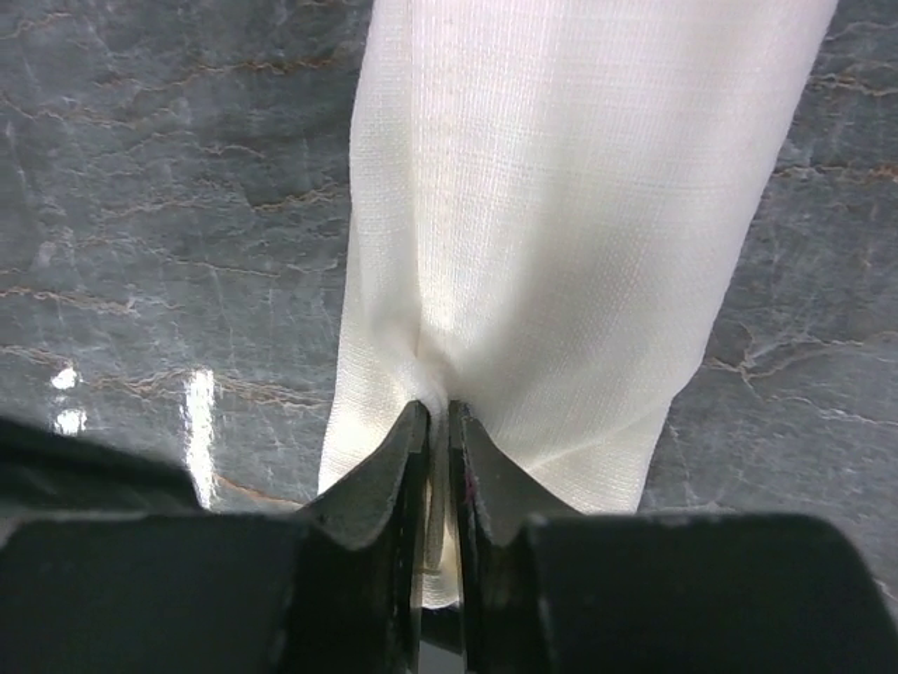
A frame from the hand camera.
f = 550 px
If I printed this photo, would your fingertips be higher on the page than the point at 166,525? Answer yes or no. Yes.
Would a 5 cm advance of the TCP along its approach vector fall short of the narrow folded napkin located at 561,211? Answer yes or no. No.
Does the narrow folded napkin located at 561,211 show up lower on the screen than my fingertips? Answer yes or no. No.
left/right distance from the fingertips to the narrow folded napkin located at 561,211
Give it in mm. right: 29
